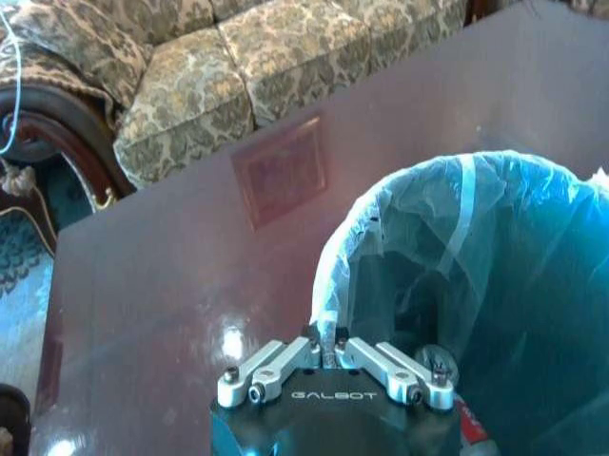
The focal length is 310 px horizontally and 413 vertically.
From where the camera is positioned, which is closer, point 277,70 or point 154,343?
point 154,343

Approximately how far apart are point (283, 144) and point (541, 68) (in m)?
0.76

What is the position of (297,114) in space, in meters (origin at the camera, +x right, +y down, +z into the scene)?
(-0.029, -0.261, 0.932)

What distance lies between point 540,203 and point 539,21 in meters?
1.08

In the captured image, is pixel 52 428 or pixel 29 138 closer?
pixel 52 428

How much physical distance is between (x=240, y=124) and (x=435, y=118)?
74.8 centimetres

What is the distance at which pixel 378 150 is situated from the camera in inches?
31.20

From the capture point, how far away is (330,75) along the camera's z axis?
1290 mm

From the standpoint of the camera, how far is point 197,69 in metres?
1.26

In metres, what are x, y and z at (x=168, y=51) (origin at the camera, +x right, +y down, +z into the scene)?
(-0.628, -0.609, 1.404)

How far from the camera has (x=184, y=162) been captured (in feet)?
3.96

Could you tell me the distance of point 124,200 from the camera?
82.3 centimetres

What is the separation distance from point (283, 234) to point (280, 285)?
10.6 cm

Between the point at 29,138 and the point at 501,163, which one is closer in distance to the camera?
the point at 501,163

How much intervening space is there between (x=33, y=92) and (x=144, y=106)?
1.035 feet

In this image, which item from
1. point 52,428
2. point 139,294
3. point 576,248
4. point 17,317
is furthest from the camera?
point 17,317

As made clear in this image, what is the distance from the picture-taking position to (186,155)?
1.21 meters

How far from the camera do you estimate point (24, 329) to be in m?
1.30

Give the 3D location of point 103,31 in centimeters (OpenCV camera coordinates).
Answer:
(-78.4, -57.2, 118.6)

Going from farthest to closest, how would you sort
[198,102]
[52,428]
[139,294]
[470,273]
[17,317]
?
[17,317] → [198,102] → [139,294] → [52,428] → [470,273]

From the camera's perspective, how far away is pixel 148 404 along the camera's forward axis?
51.6 centimetres

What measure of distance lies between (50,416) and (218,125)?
881 mm

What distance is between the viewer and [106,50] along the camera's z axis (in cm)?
115.0
